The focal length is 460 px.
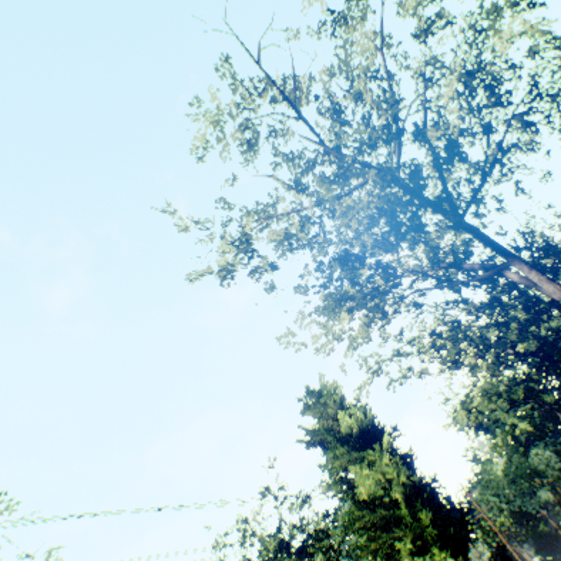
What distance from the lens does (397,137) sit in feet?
56.2

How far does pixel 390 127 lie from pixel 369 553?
18.6 meters

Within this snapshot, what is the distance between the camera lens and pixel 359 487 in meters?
21.3

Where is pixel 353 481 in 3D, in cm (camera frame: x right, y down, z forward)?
(396, 1028, 2320)

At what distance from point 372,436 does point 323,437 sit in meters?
2.63

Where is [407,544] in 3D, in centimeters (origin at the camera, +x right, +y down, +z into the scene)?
(566, 1138, 1934)

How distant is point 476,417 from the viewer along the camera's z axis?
139 feet

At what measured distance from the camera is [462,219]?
16.5 meters

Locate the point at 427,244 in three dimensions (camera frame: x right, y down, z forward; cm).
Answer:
(724, -177, 2117)

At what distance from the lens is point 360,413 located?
23.7 metres

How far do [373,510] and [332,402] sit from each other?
560 cm

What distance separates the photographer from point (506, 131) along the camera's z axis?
1696 centimetres

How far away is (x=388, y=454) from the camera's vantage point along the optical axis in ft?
71.6

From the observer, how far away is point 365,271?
931 inches

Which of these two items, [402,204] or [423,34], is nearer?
[423,34]

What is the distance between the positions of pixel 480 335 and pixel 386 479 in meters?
25.1

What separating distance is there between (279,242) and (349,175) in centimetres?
544

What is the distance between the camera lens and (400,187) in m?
17.6

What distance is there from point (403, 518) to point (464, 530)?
9.23ft
